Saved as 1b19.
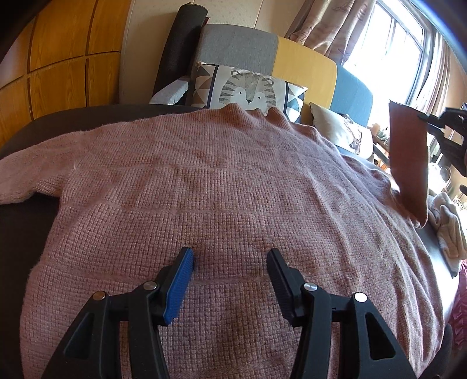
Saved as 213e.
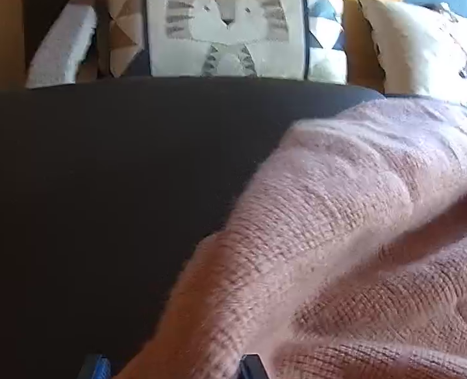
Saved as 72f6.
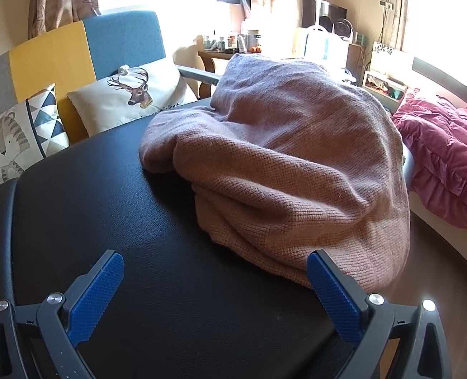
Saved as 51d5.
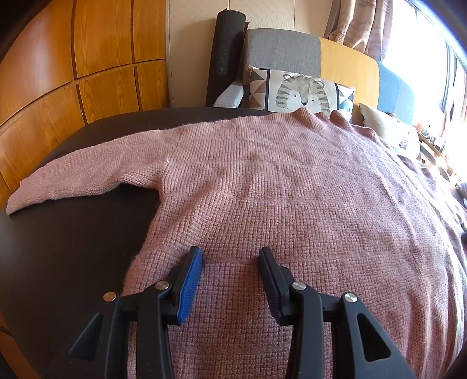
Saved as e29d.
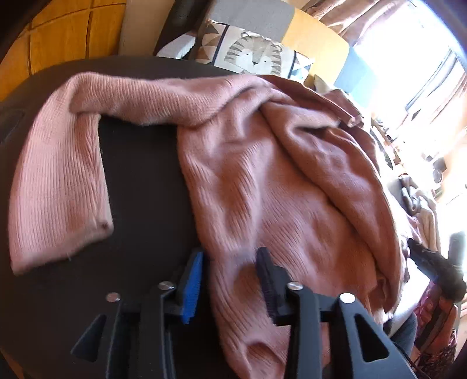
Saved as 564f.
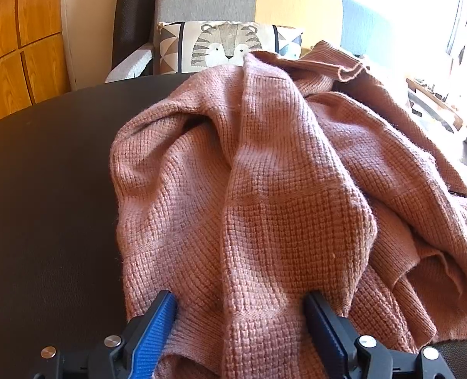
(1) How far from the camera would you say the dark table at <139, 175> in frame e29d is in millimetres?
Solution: 134 millimeters
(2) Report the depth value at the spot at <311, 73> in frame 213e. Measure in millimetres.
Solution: 822 millimeters
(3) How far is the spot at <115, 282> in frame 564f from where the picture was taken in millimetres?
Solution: 118 millimeters
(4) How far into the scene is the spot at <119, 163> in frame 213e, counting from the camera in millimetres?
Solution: 337 millimeters
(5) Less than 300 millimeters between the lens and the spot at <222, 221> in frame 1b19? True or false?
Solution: True
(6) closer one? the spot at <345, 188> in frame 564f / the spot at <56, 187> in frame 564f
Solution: The spot at <345, 188> in frame 564f
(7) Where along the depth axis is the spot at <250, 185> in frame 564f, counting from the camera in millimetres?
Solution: 122 millimeters
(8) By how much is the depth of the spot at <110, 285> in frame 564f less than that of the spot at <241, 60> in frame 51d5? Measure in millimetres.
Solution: 573 millimeters
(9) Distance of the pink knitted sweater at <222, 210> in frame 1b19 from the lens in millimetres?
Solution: 147 millimeters
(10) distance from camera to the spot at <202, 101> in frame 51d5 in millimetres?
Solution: 1026 millimeters
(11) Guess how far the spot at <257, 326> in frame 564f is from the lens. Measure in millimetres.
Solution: 81 millimeters
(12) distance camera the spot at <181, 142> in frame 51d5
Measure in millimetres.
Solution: 226 millimeters
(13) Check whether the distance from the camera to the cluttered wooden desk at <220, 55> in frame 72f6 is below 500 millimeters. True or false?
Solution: False
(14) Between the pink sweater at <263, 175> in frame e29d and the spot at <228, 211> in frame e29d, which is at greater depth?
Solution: The pink sweater at <263, 175> in frame e29d
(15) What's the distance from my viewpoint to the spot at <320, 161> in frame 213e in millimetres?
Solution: 180 millimeters
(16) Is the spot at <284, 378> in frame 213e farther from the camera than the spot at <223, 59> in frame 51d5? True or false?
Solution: False
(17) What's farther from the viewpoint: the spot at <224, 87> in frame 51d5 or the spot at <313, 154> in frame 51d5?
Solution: The spot at <224, 87> in frame 51d5
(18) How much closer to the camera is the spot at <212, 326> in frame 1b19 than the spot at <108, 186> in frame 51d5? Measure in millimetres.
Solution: 82 millimeters
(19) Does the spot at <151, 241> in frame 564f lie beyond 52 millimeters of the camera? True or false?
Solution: True
